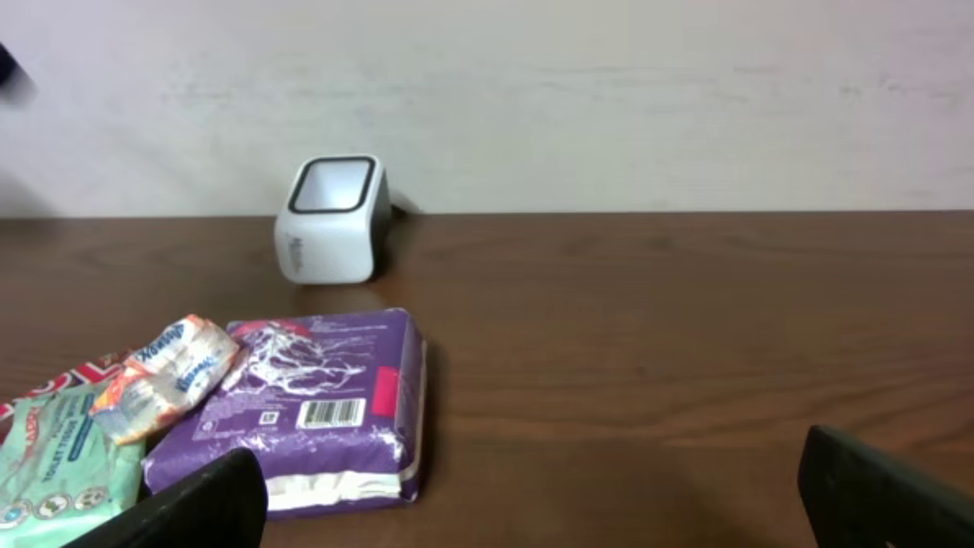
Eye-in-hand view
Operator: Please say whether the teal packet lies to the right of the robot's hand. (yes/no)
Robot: no
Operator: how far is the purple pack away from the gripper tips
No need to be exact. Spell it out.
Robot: two hundred nine millimetres
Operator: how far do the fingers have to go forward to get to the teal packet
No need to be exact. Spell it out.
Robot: one hundred thirty-five millimetres
